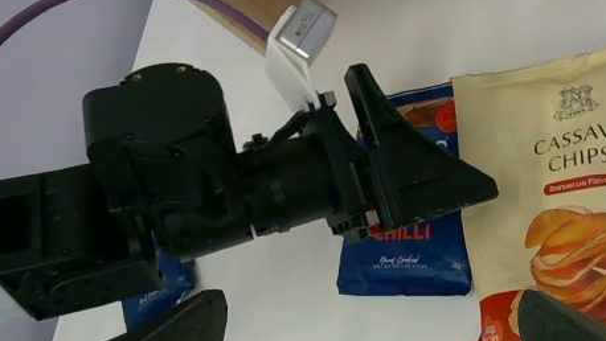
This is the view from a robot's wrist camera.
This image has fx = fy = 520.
### The bag at pixel (598, 144) — left of the gripper or not?
No

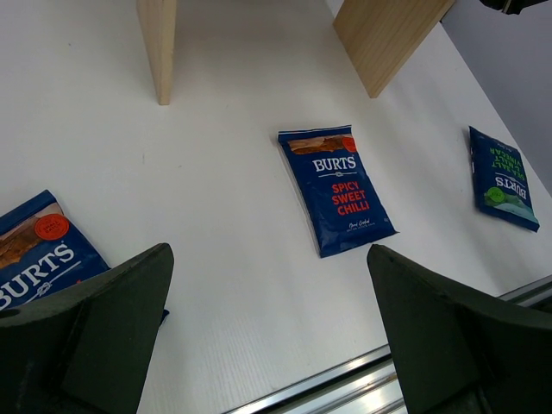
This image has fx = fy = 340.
### The dark blue bag at pixel (47, 256) — left of the gripper or not?
Yes

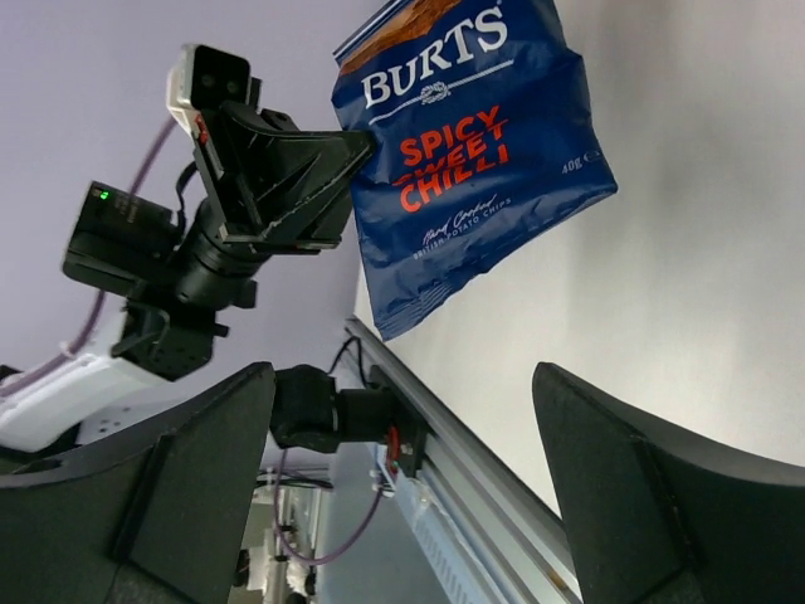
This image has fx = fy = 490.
### The bag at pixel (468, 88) — left of the gripper or not?
No

